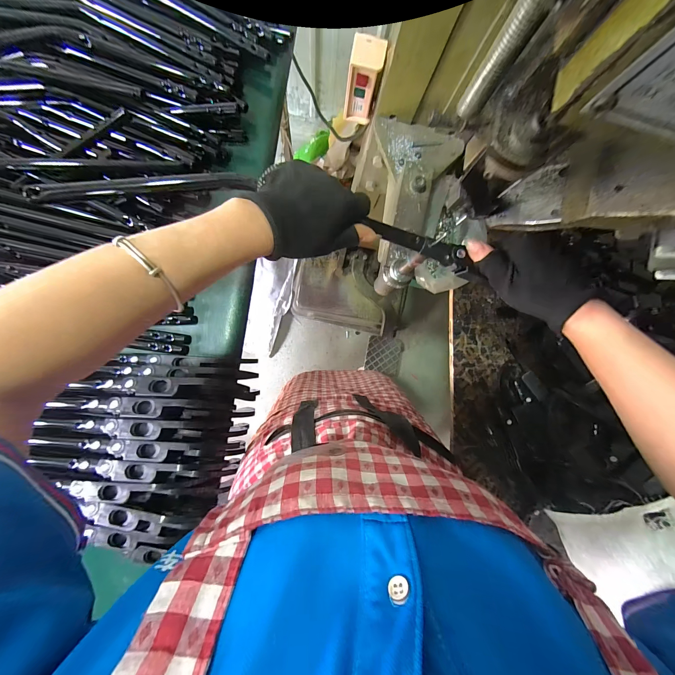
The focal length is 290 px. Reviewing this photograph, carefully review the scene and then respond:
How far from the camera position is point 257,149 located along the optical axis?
1.655ft

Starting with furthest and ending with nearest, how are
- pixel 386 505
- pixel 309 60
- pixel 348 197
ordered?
1. pixel 309 60
2. pixel 348 197
3. pixel 386 505

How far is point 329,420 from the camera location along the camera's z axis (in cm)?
38.6

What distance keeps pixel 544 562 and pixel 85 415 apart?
0.51 meters

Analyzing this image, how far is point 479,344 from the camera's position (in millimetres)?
548

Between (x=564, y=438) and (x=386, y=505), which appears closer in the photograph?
(x=386, y=505)

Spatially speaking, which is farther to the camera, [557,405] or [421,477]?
[557,405]

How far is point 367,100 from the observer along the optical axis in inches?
18.77

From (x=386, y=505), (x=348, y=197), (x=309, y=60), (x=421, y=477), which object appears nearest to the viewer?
(x=386, y=505)

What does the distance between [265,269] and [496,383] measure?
35.55 inches

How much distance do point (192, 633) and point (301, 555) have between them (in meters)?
0.05

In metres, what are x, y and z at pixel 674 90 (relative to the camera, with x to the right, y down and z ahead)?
(0.092, -0.068, 0.079)

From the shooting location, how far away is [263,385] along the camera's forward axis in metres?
1.21

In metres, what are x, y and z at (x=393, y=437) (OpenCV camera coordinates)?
(0.073, 0.131, 0.378)

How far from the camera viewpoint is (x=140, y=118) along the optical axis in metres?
0.41

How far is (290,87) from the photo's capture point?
3.802 ft

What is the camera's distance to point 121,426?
38.2 centimetres

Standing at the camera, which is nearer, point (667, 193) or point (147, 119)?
point (667, 193)

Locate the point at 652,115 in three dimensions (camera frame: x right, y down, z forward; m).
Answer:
(0.095, -0.067, 0.087)

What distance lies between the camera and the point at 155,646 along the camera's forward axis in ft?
0.38

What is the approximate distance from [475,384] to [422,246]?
13.51 inches

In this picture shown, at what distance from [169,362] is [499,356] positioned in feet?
1.89

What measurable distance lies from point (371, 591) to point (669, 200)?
9.18 inches
